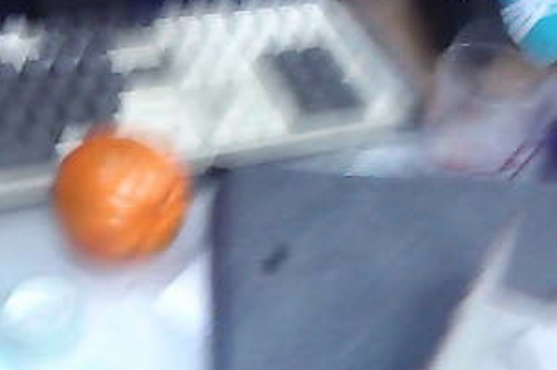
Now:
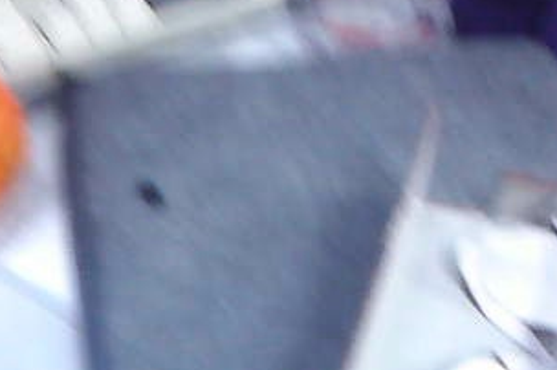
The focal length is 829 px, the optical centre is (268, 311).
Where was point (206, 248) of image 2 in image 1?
[315, 306]
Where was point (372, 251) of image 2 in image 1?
[448, 329]
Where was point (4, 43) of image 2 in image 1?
[175, 132]
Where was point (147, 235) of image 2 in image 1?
[270, 290]
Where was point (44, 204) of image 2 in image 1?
[194, 257]
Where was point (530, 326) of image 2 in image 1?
out of view
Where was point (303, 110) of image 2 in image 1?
[404, 214]
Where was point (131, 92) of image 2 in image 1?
[269, 182]
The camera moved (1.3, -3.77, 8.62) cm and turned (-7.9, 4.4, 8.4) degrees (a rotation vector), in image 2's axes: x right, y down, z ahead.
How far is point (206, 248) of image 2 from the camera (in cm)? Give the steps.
Match in image 1: (315, 306)
Lens distortion: small
With the camera's turn undone = (315, 306) rotated by (7.9, -4.4, -8.4) degrees = (242, 189)
Disparity in y = 189 - 248 = -59 px
Pixels from centre = 189 - 311 = -122 px
Depth = (focal length · move down - pixels from centre · move ahead) / disparity = (829 · (-3.77) - (-122) · 8.62) / (-59) = (-3125.33 - (-1051.64)) / (-59) = -2073.69 / (-59) = 35.1 cm
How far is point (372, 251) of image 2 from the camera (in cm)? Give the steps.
Match in image 1: (448, 329)
Lens distortion: small
With the camera's turn undone = (448, 329) rotated by (7.9, -4.4, -8.4) degrees = (376, 193)
Disparity in y = 193 - 251 = -58 px
Pixels from centre = 193 - 311 = -118 px
Depth = (focal length · move down - pixels from centre · move ahead) / disparity = (829 · (-3.77) - (-118) · 8.62) / (-58) = (-3125.33 - (-1017.16)) / (-58) = -2108.17 / (-58) = 36.3 cm
